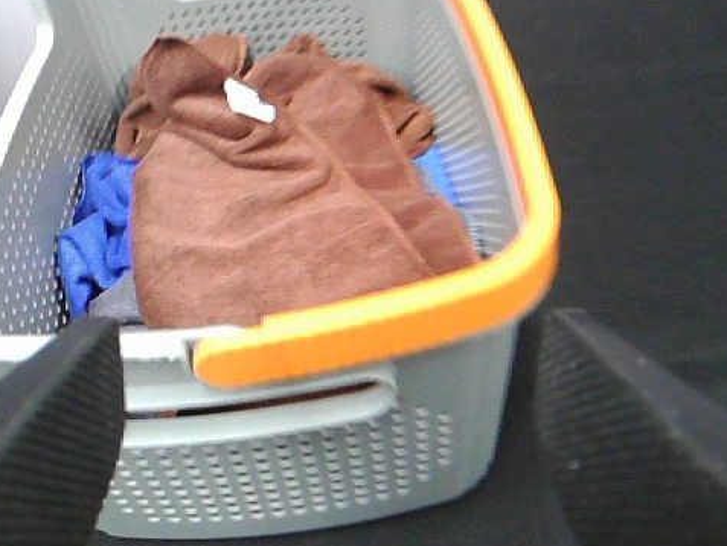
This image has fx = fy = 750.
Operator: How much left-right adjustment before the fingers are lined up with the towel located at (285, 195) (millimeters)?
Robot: left by 21 millimeters
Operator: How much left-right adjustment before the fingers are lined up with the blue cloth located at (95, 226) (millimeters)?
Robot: left by 139 millimeters
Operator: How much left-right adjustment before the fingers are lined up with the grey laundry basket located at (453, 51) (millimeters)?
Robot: right by 78 millimeters
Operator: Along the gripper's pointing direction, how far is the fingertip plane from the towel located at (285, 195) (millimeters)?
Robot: 324 millimeters
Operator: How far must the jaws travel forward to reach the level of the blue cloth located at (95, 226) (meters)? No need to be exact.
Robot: 0.32 meters
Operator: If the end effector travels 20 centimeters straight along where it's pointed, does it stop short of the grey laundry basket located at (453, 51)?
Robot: yes
